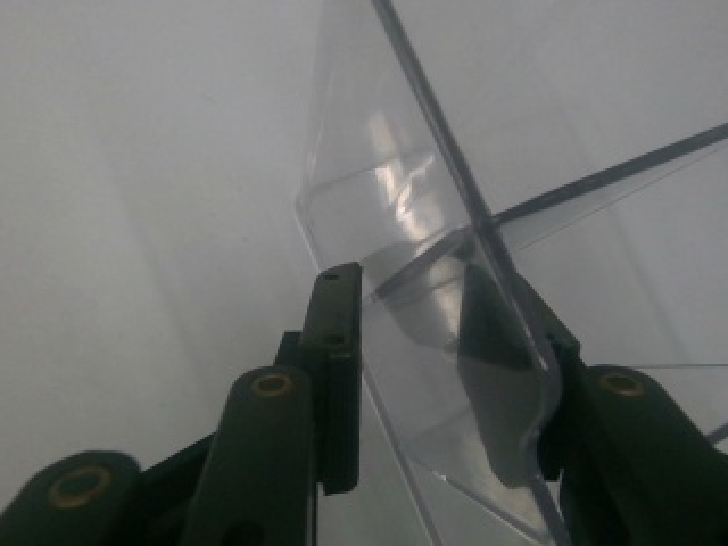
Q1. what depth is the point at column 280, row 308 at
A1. About 14.6 cm

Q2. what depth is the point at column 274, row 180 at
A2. About 15.4 cm

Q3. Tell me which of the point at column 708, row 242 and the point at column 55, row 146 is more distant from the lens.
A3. The point at column 708, row 242

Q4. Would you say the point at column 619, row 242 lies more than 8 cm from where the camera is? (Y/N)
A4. Y

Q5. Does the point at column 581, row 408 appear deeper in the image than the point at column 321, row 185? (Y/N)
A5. N

